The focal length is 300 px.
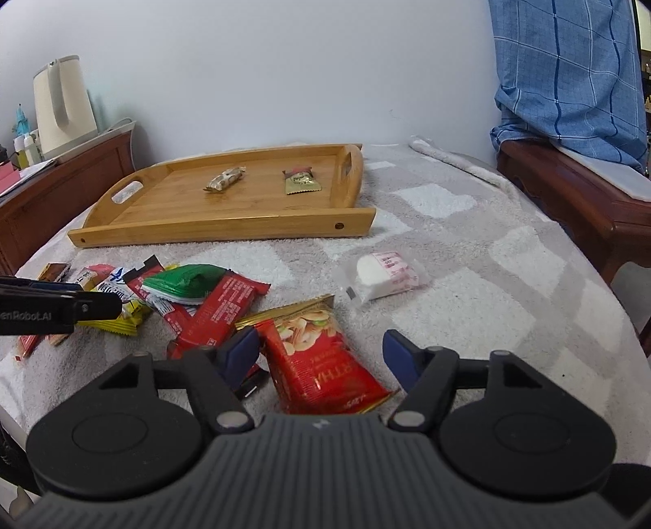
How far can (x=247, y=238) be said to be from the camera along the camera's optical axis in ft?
0.921

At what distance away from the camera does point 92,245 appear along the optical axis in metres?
0.300

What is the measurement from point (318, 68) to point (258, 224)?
1.704 ft

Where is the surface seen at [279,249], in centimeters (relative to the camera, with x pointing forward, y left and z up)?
(27.0, 3.9, 1.0)

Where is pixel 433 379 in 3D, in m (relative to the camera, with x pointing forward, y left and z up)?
(0.073, -0.029, -0.032)

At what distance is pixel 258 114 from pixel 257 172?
347mm

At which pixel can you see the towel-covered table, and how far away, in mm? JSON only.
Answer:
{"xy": [468, 285], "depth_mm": 219}

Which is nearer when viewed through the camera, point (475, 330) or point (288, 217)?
point (475, 330)

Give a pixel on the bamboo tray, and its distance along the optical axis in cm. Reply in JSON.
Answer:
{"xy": [219, 230], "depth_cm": 27.6}

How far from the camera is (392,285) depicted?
0.685 ft

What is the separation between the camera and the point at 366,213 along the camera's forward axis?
25.6cm

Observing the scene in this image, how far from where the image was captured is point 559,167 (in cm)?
39.1

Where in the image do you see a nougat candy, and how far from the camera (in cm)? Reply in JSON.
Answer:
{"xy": [225, 179], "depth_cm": 37.7}

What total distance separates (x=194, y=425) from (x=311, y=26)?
0.734 metres

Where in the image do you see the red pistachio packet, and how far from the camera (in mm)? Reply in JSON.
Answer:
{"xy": [321, 358], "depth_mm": 118}

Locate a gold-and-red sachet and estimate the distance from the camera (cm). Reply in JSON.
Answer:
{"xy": [301, 181], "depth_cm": 35.9}

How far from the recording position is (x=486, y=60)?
0.505 metres

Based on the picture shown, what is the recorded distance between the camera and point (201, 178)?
1.438ft

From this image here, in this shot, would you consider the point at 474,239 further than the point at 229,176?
No

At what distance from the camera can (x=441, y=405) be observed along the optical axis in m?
0.063

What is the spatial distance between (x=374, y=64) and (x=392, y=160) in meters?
0.283

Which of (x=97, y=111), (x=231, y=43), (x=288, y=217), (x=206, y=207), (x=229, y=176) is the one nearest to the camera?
(x=288, y=217)
